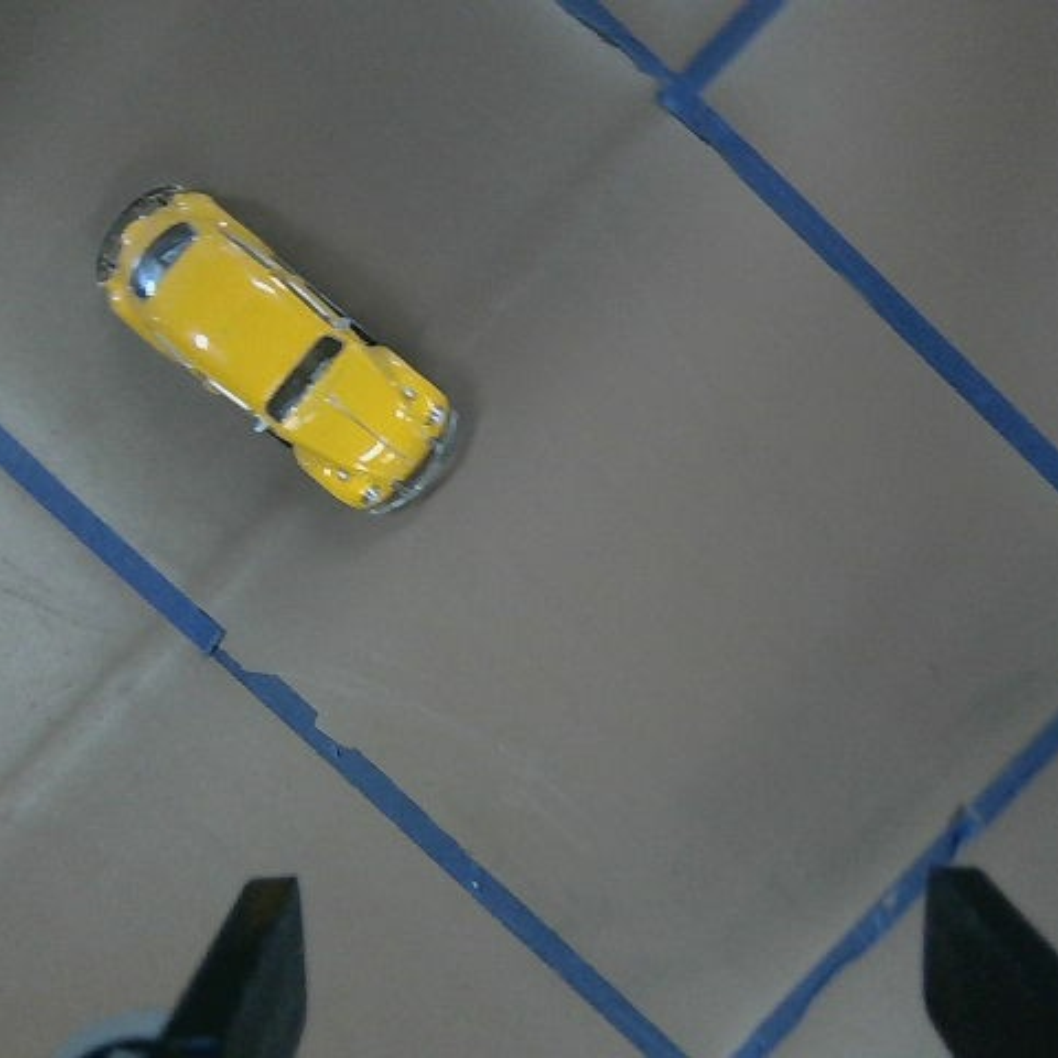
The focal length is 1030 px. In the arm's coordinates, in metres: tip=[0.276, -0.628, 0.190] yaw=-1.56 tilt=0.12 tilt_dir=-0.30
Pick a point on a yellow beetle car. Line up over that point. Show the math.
Yellow beetle car: pixel (197, 285)
Where the gripper would land: (547, 701)
Offset right in the picture ≈ -0.104 m
Offset up in the picture ≈ 0.133 m
Picture right, in the arm's axes = (cos(yaw), sin(yaw)) = (cos(-1.56), sin(-1.56)) = (0.011, -1.000)
Picture up, in the arm's axes = (-sin(yaw), cos(yaw)) = (1.000, 0.011)
Move = offset right × picture right + offset up × picture up = -0.104 × (0.011, -1.000) + 0.133 × (1.000, 0.011) = (0.132, 0.105) m
Goal = tip + move = (0.276, -0.628) + (0.132, 0.105) = (0.408, -0.523) m
Length of the move = √(0.132² + 0.105²) = 0.169 m
Lined up before moving (within 0.02 m)? 0.169 ≥ 0.02, so no
